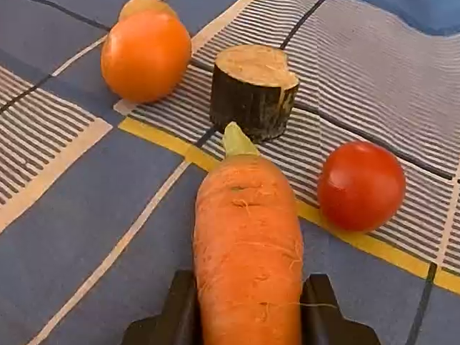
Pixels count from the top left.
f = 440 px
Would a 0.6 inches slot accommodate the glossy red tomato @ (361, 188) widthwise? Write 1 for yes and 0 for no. 0
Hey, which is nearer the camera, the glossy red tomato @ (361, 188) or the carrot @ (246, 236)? Comparing how far the glossy red tomato @ (361, 188) and the carrot @ (246, 236) are from the camera, the nearer is the carrot.
